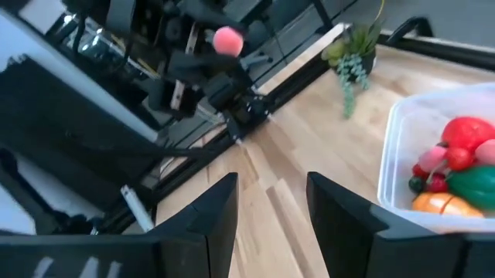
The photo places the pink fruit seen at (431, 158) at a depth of 30.4 centimeters.
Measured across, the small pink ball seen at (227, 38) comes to 3.6 centimeters.
